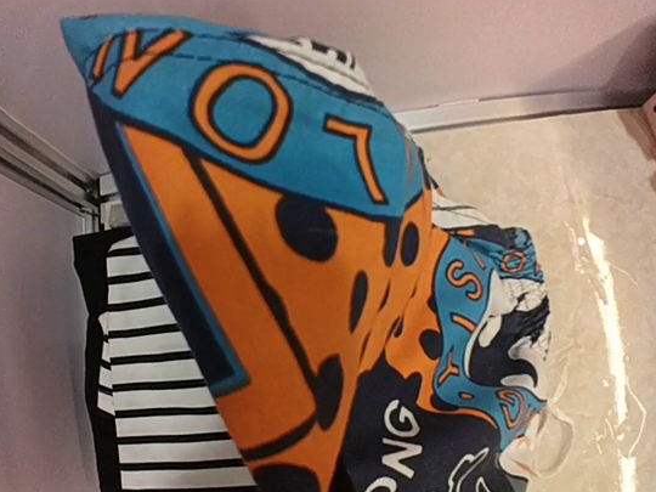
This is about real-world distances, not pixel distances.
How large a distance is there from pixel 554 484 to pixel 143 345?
356 mm

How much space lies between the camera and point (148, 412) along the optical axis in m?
0.240

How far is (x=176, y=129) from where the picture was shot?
0.060 m

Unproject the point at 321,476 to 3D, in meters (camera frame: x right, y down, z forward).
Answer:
(-0.001, 0.039, 0.062)

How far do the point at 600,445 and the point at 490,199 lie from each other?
252 millimetres

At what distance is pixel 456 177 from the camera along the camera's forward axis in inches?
13.58

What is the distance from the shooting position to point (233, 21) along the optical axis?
21.7 centimetres

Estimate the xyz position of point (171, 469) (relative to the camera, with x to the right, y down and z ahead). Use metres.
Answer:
(-0.099, 0.146, 0.229)

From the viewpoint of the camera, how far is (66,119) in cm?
26.1

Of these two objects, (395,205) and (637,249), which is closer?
(395,205)

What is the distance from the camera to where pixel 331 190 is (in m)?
0.078

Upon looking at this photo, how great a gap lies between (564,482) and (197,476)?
0.307 m

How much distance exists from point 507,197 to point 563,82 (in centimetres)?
14.3

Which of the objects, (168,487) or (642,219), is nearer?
(168,487)

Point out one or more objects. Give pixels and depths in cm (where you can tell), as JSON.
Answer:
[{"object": "striped garment", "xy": [156, 417], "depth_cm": 23.9}, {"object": "graphic print garment", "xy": [283, 277]}]

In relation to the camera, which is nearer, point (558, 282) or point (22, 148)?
point (22, 148)

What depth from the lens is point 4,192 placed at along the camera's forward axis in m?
0.262

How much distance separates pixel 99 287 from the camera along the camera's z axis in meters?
0.284
